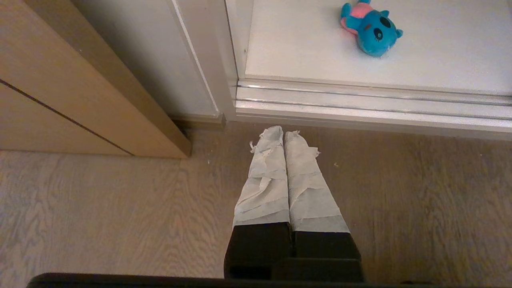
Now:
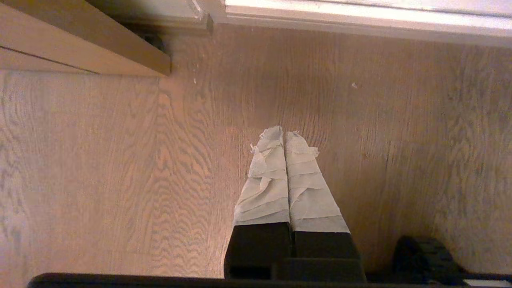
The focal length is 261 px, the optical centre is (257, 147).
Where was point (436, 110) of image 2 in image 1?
[406, 184]
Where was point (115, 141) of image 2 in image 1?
[136, 211]
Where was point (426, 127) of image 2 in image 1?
[401, 197]
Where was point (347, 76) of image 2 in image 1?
[329, 157]
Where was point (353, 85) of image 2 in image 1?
[335, 164]
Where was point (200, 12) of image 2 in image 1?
[217, 112]
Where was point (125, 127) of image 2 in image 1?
[147, 199]
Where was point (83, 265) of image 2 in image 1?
out of view
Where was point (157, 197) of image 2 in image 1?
[165, 264]
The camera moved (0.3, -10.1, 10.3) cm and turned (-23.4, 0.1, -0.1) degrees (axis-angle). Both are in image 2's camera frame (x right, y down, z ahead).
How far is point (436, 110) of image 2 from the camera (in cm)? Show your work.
In image 1: (406, 184)
Lens distortion: small
With the camera's turn undone = (406, 184) rotated by (23.4, -0.1, 0.1) degrees = (409, 76)
Parallax in y = 76 - 110 = -34 px
Pixels from centre = 76 - 147 = -71 px
Depth = (focal length * move down - pixels from centre * move ahead) / parallax = (261 * (-10.1) - (-71) * 10.3) / (-34) = (-2636.1 - (-731.3)) / (-34) = -1904.8 / (-34) = 56.0 cm
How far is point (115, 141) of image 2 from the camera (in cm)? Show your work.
In image 1: (136, 211)
Lens distortion: small
With the camera's turn undone = (136, 211) rotated by (23.4, -0.1, 0.1) degrees = (137, 103)
Parallax in y = 103 - 141 = -38 px
Pixels from centre = 103 - 147 = -44 px
Depth = (focal length * move down - pixels from centre * move ahead) / parallax = (261 * (-10.1) - (-44) * 10.3) / (-38) = (-2636.1 - (-453.2)) / (-38) = -2182.9 / (-38) = 57.4 cm
